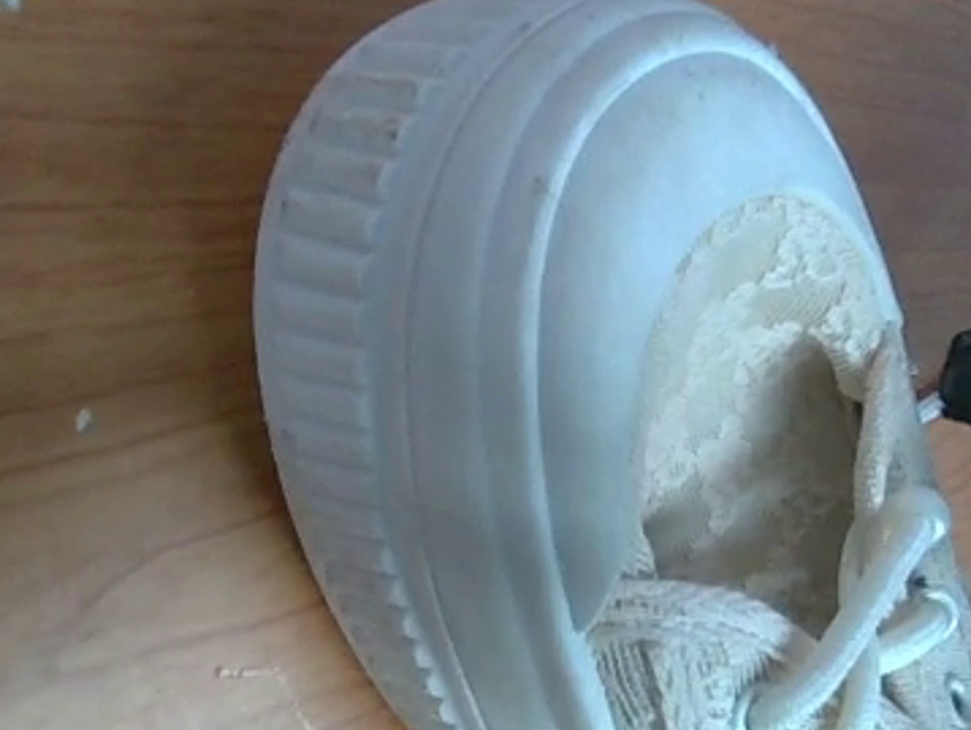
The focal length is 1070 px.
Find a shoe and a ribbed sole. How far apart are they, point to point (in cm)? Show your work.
Shoe: pixel (617, 506), depth ≈ 11.9 cm
Ribbed sole: pixel (334, 248), depth ≈ 11.6 cm
Difference across the image ≈ 4.2 cm
Depth difference = 11.9 − 11.6 = 0.3 cm
Distance = √(difference across the image² + depth difference²) = √(4.2² + 0.3²) = 4.2 cm
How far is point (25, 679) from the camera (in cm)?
12.6
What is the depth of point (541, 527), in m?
0.114
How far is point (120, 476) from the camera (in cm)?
13.1
